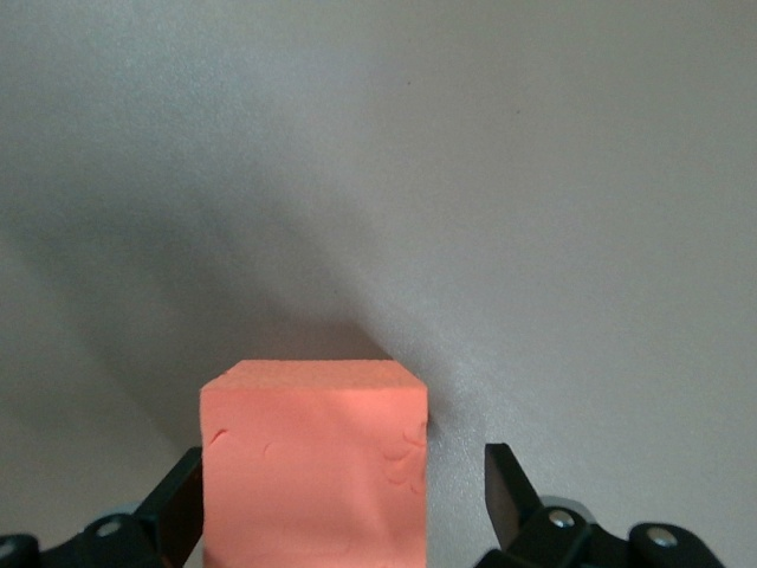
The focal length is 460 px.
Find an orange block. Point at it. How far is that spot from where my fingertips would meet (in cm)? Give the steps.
Where the fingertips would meet: at (351, 452), depth ~ 16.4 cm
Orange block: at (314, 444), depth ~ 11.9 cm
Ahead = object depth - fingertip depth = 11.9 - 16.4 = -4.5 cm
Right of the fingertips ~ -0.7 cm
Down from the fingertips ~ -1.9 cm
Total distance = sqrt(ahead**2 + right**2 + down**2) = sqrt((-4.5)**2 + (-0.7)**2 + (-1.9)**2) = 4.9 cm
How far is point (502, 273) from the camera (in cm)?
18.9
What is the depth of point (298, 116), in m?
0.180
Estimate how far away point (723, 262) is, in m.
0.202
